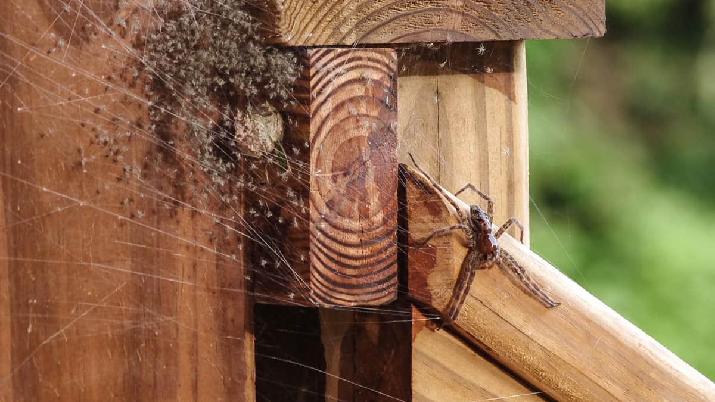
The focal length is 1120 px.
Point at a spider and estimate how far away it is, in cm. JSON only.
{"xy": [479, 248], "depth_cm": 39.4}
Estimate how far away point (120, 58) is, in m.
0.37
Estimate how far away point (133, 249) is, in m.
0.38
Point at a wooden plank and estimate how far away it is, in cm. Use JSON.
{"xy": [339, 186], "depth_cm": 37.8}
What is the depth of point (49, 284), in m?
0.38
